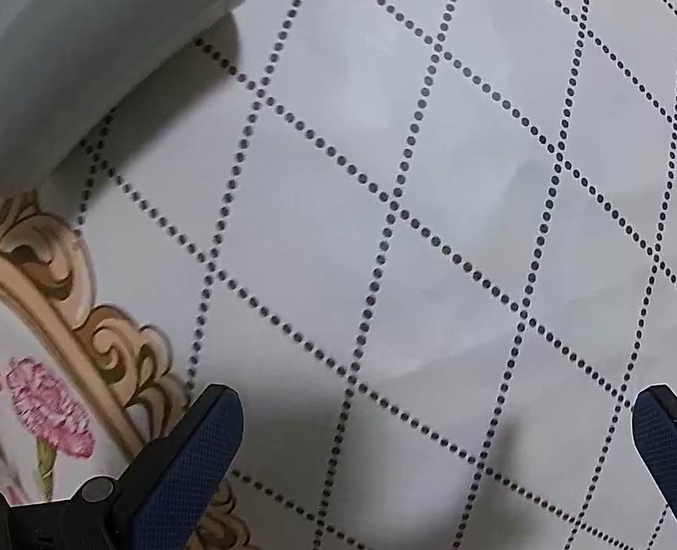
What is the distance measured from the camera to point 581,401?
169mm

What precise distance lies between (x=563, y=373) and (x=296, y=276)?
11.0 centimetres

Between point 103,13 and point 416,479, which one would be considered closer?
point 103,13

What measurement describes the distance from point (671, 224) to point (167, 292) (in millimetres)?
209

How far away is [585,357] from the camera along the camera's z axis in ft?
0.551

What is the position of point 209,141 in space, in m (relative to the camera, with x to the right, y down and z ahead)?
(-0.048, -0.047, 0.160)

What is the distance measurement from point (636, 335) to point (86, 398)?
0.752 feet

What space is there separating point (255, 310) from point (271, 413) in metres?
0.038

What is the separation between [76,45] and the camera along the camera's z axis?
100 mm

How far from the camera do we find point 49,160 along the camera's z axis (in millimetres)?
128

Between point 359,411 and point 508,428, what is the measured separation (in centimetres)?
5.9

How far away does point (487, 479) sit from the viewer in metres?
0.170

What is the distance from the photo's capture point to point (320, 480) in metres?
0.168

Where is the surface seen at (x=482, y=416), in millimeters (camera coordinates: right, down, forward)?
(54, 55, 168)

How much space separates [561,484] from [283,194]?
165 millimetres

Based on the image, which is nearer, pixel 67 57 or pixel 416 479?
pixel 67 57

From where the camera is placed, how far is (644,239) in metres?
0.166

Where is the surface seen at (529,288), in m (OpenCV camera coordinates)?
(0.071, 0.005, 0.166)

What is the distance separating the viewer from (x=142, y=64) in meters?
0.123

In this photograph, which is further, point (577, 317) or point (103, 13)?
point (577, 317)

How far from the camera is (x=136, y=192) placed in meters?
0.160
